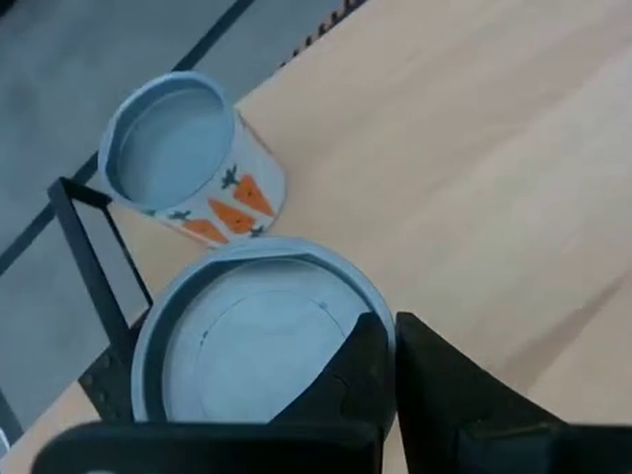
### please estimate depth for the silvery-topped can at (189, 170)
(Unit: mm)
193 millimetres

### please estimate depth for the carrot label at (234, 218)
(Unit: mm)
202 millimetres

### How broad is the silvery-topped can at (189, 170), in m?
0.057 metres

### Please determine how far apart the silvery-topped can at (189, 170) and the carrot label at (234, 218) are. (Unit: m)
0.028 metres

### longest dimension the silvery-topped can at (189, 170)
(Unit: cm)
8.2 centimetres

